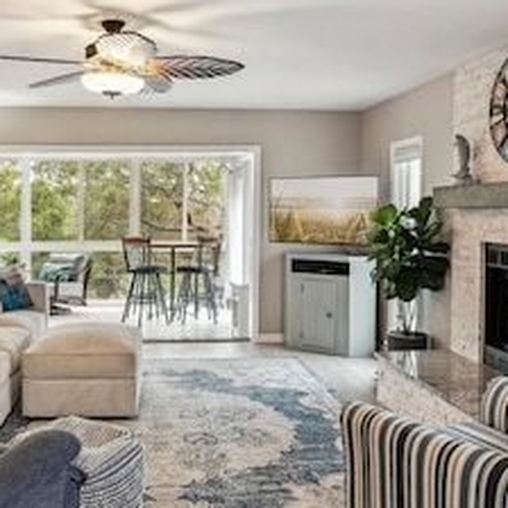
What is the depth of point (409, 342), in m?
5.63
